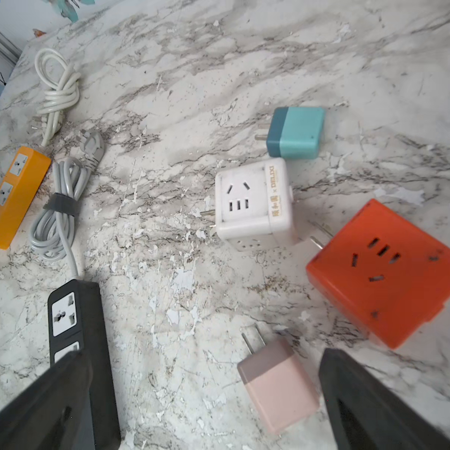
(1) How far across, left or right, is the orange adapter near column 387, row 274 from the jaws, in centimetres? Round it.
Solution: 10 centimetres to the right.
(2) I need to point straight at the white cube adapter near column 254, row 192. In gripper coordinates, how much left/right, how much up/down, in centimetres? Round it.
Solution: 4 centimetres to the right, 2 centimetres up.
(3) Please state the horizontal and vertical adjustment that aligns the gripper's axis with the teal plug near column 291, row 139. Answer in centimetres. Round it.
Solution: 8 centimetres to the right, 5 centimetres up.
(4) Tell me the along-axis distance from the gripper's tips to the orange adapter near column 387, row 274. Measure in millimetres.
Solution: About 52 millimetres.
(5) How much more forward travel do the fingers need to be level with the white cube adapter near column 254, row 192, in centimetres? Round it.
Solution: About 12 centimetres.
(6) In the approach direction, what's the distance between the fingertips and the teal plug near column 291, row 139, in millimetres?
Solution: About 176 millimetres.
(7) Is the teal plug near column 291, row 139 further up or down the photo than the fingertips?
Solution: Up.
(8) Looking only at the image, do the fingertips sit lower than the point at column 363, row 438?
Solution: No.
